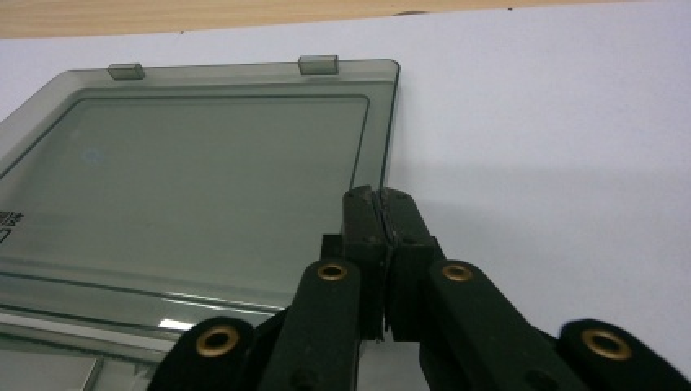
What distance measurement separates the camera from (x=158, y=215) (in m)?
0.157

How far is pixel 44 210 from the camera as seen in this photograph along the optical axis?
0.170 metres

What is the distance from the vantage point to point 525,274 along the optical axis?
0.122 metres

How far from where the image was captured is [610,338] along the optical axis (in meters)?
0.056

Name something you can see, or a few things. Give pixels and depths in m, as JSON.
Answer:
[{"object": "lid", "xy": [202, 181], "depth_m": 0.164}]

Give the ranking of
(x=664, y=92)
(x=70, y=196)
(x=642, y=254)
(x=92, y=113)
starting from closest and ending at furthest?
(x=642, y=254) → (x=664, y=92) → (x=70, y=196) → (x=92, y=113)

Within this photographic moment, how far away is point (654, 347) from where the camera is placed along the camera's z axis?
10.6 centimetres

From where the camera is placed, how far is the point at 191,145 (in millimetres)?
178

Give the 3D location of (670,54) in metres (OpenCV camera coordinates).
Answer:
(0.145, -0.062, 0.157)

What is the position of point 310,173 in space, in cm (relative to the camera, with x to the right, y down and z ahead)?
(-1.5, -0.9, 15.6)

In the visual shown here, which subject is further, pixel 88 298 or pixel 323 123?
pixel 323 123

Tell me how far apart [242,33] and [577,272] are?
21.6cm

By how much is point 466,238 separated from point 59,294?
15.7 centimetres

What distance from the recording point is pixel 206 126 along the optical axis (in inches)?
7.21

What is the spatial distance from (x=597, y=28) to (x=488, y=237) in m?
0.126

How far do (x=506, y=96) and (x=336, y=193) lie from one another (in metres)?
0.090

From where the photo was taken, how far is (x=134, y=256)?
0.467 ft

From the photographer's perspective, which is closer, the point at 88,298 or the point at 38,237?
the point at 88,298
